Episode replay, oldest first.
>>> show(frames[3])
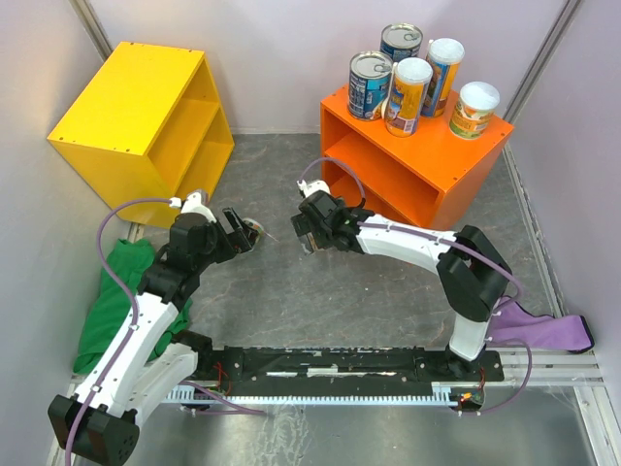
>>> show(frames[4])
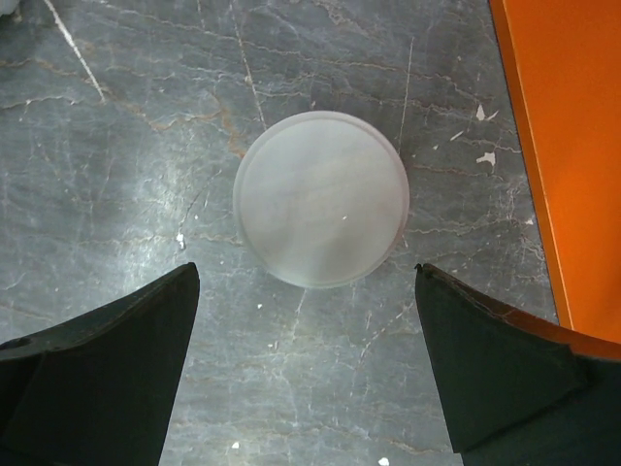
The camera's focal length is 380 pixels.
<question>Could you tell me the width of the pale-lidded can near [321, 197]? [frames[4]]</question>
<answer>65 mm</answer>
